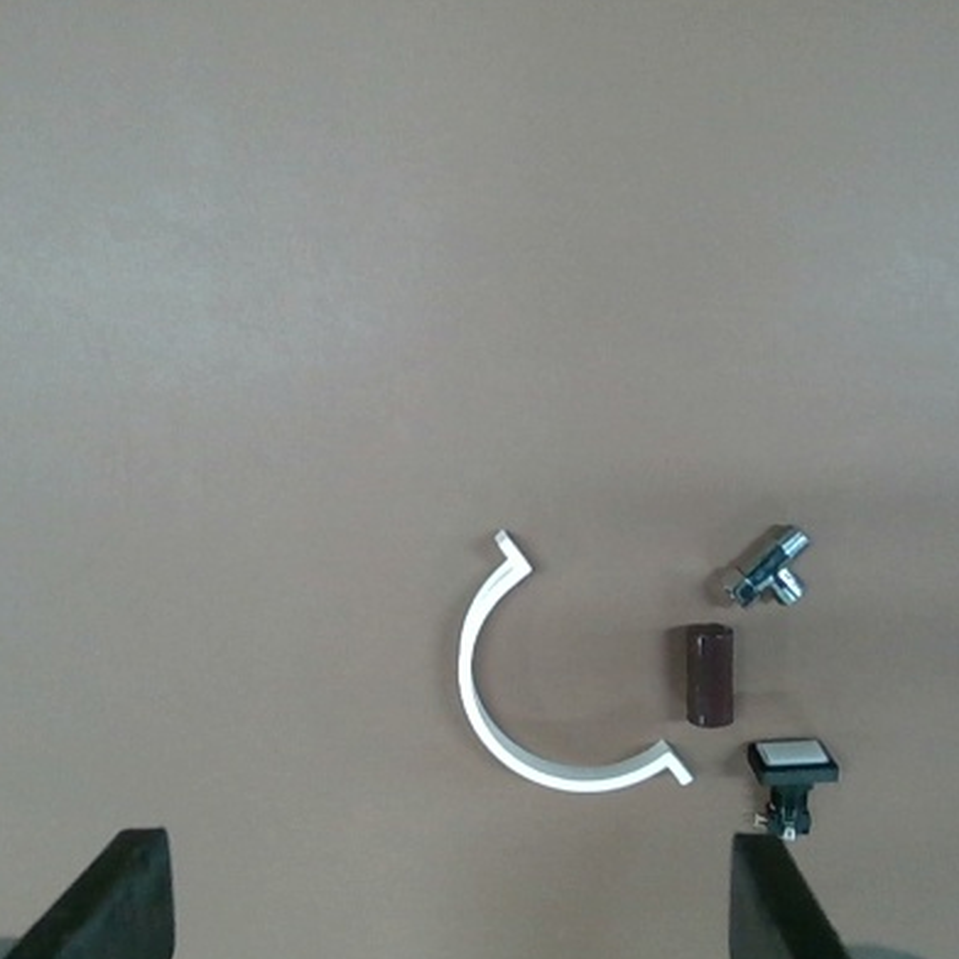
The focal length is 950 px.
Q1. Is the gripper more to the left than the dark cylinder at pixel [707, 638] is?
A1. yes

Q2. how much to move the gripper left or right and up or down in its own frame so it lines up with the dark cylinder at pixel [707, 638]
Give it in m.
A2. 0.132 m right, then 0.044 m down

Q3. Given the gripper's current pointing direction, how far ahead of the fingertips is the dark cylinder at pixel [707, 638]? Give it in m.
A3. 0.423 m

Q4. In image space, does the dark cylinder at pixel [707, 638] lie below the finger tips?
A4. no

